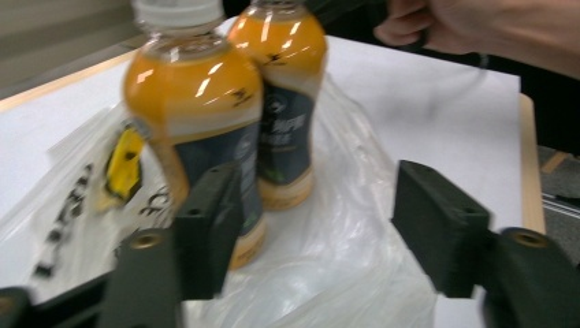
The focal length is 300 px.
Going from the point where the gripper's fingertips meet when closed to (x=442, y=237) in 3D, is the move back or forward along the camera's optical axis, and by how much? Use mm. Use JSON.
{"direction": "back", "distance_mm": 40}

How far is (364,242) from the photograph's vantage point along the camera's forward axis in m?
0.218

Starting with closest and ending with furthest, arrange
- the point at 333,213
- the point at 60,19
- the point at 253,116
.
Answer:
the point at 253,116 < the point at 333,213 < the point at 60,19

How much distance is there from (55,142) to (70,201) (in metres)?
0.097

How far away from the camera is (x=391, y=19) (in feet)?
0.850

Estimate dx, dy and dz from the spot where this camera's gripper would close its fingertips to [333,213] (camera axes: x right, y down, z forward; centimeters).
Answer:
(2.5, 3.3, 12.3)

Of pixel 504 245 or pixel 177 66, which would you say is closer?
pixel 504 245

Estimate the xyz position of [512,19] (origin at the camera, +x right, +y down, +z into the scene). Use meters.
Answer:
(0.179, -0.115, 0.235)

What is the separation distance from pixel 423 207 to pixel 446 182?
10 millimetres

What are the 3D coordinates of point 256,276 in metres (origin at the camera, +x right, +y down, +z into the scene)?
(-0.021, 0.075, 0.197)

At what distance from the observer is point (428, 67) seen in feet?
1.415

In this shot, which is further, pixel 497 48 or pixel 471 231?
pixel 497 48

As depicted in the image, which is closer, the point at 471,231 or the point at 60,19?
the point at 471,231

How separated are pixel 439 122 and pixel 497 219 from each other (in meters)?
0.133

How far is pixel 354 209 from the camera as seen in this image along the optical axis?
239 mm

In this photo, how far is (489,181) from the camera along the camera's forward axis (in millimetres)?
265

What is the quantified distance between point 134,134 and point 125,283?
0.647 ft

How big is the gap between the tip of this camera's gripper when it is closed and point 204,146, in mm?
51

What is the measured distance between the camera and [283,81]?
6.30 inches

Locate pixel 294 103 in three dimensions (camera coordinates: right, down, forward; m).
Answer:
(0.004, -0.035, 0.172)

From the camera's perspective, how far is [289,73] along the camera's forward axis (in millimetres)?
157

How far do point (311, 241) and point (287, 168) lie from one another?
57 millimetres

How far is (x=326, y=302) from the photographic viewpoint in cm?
18.6

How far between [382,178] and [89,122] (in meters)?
0.306

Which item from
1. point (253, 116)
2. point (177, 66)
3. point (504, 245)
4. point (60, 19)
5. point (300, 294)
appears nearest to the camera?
point (504, 245)

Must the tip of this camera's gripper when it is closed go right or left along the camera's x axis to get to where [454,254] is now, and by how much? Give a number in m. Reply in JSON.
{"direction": "right", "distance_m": 0.029}

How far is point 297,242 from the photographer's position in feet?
0.709
